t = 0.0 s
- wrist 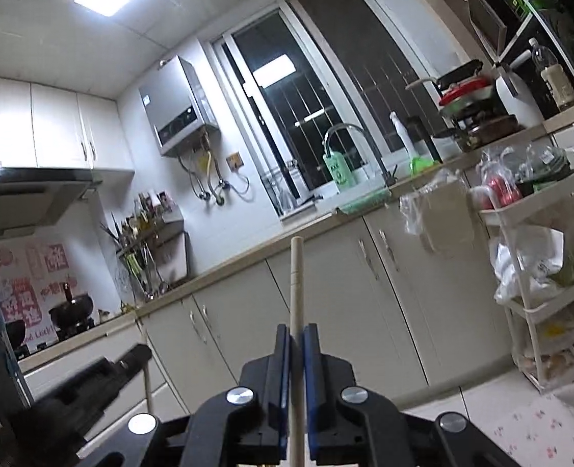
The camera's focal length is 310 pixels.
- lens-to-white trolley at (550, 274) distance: 57 cm
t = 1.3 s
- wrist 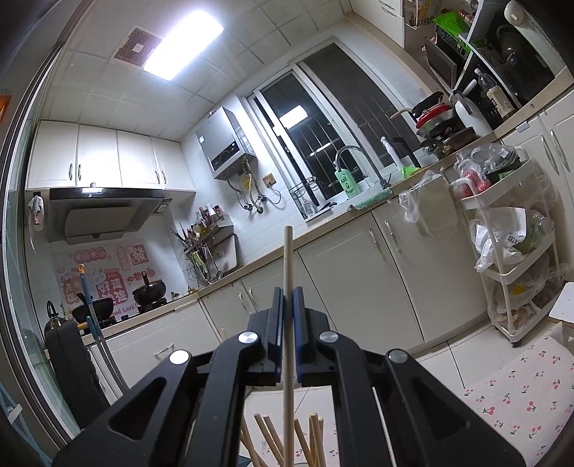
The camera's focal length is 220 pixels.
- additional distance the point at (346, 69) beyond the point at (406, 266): 57 cm
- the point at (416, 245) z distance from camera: 78 cm
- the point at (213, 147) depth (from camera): 159 cm
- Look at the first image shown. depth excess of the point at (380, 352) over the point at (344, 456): 95 cm
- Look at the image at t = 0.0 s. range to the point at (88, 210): 191 cm
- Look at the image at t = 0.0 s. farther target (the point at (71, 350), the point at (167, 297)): the point at (167, 297)
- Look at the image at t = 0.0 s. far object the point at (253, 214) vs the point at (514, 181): the point at (253, 214)
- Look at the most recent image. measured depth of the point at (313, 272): 99 cm
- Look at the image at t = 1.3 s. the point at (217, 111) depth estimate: 155 cm
